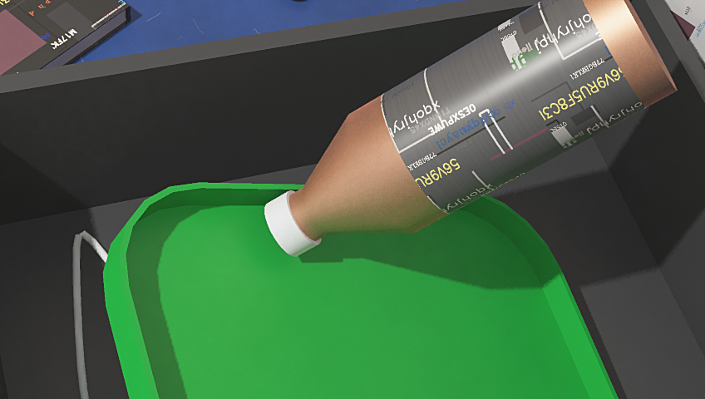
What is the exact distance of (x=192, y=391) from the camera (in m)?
0.526

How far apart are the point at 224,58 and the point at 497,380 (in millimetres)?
218

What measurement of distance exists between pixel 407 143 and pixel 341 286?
0.328 feet

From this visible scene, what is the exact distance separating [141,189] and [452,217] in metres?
0.179

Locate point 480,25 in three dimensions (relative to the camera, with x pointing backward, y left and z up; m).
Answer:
(-0.665, -0.071, 0.096)

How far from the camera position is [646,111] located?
2.297 feet

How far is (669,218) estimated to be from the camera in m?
0.698

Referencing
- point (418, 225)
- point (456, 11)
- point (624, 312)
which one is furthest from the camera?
point (624, 312)

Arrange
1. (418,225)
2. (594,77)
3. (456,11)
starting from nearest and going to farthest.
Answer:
1. (594,77)
2. (418,225)
3. (456,11)

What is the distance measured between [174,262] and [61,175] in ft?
0.438

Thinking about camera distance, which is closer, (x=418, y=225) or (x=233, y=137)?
(x=418, y=225)

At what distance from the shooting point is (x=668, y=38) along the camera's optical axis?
66.4 centimetres

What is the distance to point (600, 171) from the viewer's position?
0.755 meters

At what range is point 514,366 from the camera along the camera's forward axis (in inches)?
25.23

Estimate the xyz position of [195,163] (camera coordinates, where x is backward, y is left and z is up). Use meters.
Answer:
(-0.691, 0.090, 0.021)

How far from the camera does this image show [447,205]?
55.5 centimetres

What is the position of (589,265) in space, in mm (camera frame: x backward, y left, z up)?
(-716, -140, -39)

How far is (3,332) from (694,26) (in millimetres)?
420

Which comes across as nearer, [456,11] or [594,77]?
[594,77]

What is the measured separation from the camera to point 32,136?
2.046 feet

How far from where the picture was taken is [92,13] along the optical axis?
75.7 cm

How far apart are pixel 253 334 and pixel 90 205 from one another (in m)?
0.179
